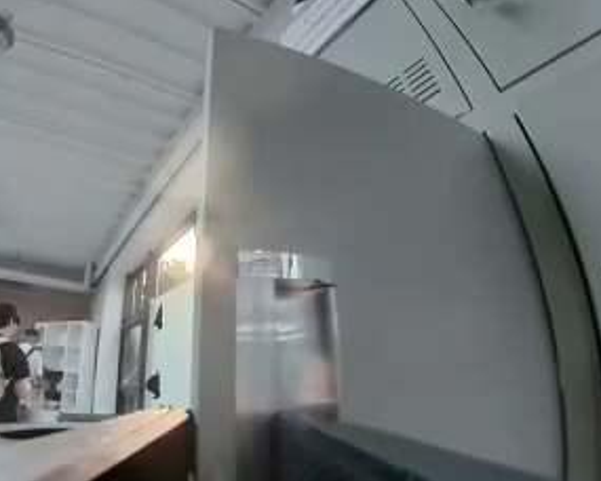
the depth at the spot at pixel column 498, row 178, in cm? Reply in plain English.

It's roughly 22.2 cm from the lens.

what's the gap in depth from the spot at pixel column 289, row 264 to the spot at pixel column 108, row 334
Measure in cm. Reply in plain English.

308.1 cm behind.

Tell me the distance between the camera and the spot at pixel column 302, row 330. Measure in cm. Reply in plain English.

That's 11.2 cm.

Is the spot at pixel column 361, row 11 further away from the camera than the spot at pixel column 243, row 334? Yes or no?

Yes.

